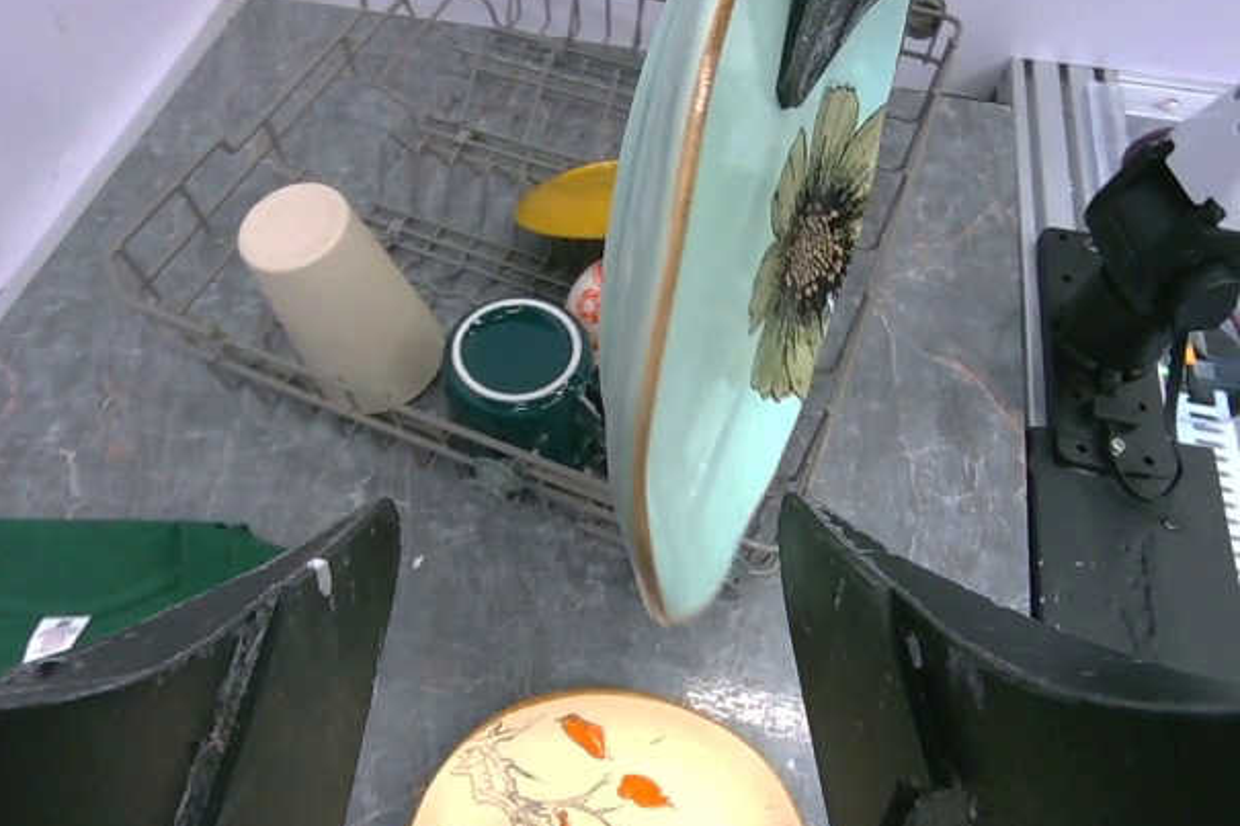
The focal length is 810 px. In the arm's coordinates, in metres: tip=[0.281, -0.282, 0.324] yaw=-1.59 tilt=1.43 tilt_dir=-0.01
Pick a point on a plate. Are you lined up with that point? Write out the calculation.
Plate: at (591, 798)
Going straight down, the gripper lands at: (620, 763)
Error right in the image: about -0.016 m
Error up in the image: about -0.016 m
Image right, in the arm's axes = (cos(yaw), sin(yaw)) = (cos(-1.59), sin(-1.59)) = (-0.019, -1.000)
Image up, in the arm's axes = (-sin(yaw), cos(yaw)) = (1.000, -0.019)
Move = error right * image right + error up * image up = -0.016 * (-0.019, -1.000) + (-0.016) * (1.000, -0.019) = (-0.016, 0.016) m
Goal = tip + move = (0.281, -0.282) + (-0.016, 0.016) = (0.265, -0.266) m
Length of the move = sqrt((-0.016)^2 + 0.016^2) = 0.023 m
Lined up (within 0.02 m)? 0.023 >= 0.02, so no
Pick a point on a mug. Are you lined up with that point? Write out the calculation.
Mug: at (517, 357)
Going straight down, the gripper lands at: (620, 763)
Error right in the image: about -0.051 m
Error up in the image: about 0.189 m
Image right, in the arm's axes = (cos(yaw), sin(yaw)) = (cos(-1.59), sin(-1.59)) = (-0.019, -1.000)
Image up, in the arm's axes = (-sin(yaw), cos(yaw)) = (1.000, -0.019)
Move = error right * image right + error up * image up = -0.051 * (-0.019, -1.000) + 0.189 * (1.000, -0.019) = (0.190, 0.047) m
Goal = tip + move = (0.281, -0.282) + (0.190, 0.047) = (0.471, -0.235) m
Length of the move = sqrt(0.190^2 + 0.047^2) = 0.196 m
Lined up (within 0.02 m)? 0.196 >= 0.02, so no
